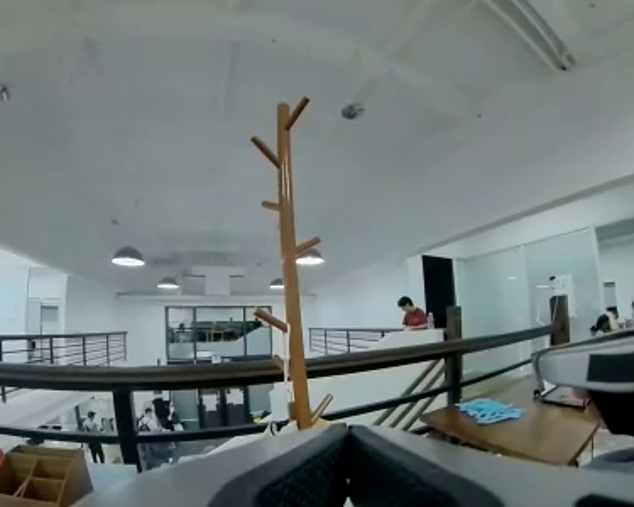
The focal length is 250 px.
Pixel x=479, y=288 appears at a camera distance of 4.48 m.
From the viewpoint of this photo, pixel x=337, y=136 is 3.43 m away.
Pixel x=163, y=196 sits 4.20 m from the camera.
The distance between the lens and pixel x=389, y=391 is 2.40 m.
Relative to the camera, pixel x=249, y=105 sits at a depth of 2.88 m.
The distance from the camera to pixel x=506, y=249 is 4.12 m.
